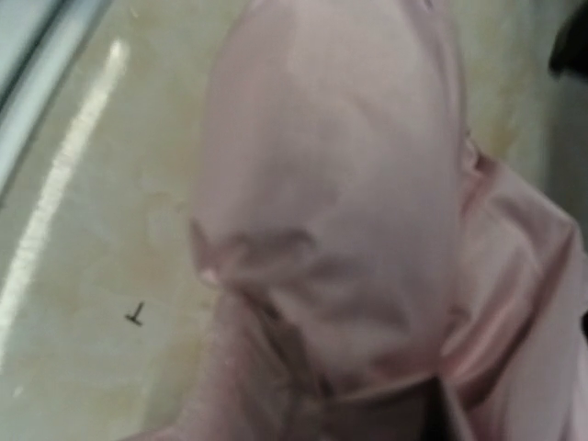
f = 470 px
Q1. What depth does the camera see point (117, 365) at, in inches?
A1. 5.4 in.

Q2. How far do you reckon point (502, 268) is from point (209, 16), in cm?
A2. 13.5 cm.

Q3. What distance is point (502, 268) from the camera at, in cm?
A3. 12.8 cm.

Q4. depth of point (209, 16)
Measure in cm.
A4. 16.8 cm.

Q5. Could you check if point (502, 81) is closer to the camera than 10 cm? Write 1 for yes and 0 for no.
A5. 0

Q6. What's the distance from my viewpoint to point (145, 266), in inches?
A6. 5.8 in.

